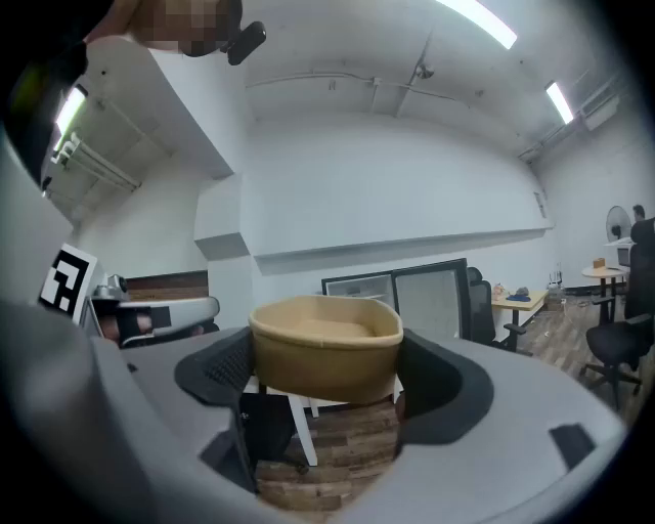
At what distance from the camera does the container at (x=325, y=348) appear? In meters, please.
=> The camera sees the container at (x=325, y=348) at a depth of 0.06 metres.
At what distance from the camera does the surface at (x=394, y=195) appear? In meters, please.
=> The camera sees the surface at (x=394, y=195) at a depth of 1.24 metres.
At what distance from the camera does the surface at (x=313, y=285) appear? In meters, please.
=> The camera sees the surface at (x=313, y=285) at a depth of 1.27 metres.
